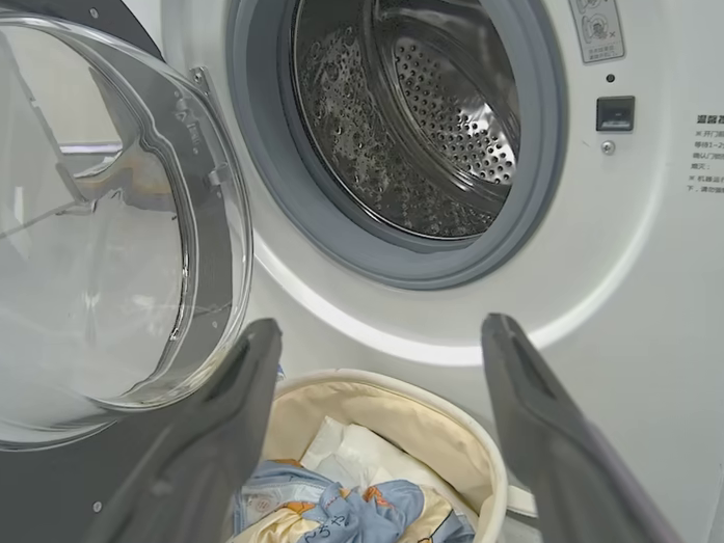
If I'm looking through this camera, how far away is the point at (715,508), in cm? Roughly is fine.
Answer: 40 centimeters
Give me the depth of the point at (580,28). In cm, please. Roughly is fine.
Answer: 30 centimeters
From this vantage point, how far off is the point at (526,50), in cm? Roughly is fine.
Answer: 31 centimeters
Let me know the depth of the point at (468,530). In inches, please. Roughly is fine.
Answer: 19 inches
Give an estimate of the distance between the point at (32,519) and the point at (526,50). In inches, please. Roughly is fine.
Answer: 17 inches
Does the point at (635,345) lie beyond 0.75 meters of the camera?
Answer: no
